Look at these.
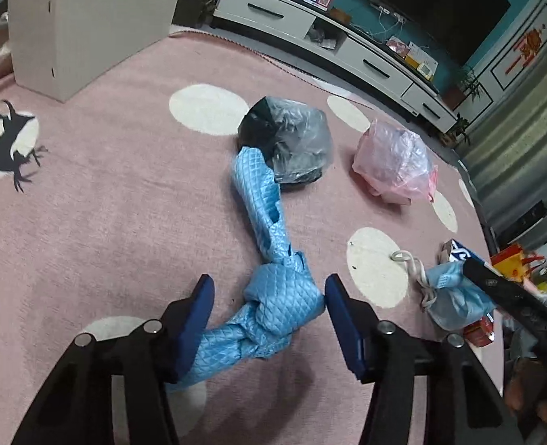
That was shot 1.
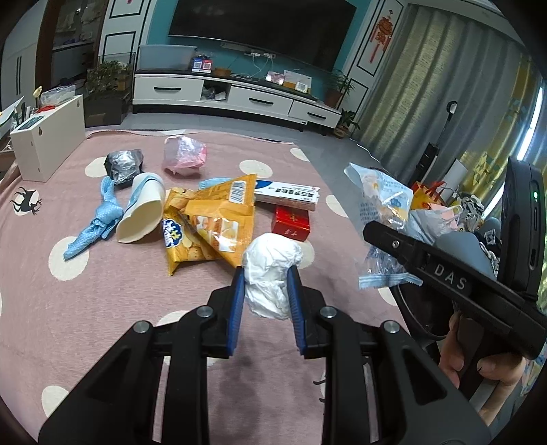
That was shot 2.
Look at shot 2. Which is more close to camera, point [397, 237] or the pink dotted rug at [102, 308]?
point [397, 237]
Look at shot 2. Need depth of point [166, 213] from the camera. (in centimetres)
22.5
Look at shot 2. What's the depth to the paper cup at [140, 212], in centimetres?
20.6
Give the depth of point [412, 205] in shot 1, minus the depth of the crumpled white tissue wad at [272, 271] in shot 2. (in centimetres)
14.3
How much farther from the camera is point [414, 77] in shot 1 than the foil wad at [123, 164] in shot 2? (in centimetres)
108.1
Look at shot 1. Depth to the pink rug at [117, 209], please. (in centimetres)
12.1
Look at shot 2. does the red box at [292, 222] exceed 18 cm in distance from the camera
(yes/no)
yes
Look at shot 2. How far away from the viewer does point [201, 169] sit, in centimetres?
37.8
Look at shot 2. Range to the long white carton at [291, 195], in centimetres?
31.3
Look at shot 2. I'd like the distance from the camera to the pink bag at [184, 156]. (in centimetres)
31.7
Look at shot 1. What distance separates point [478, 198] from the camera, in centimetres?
179.3
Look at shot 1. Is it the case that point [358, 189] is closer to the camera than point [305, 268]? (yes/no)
no
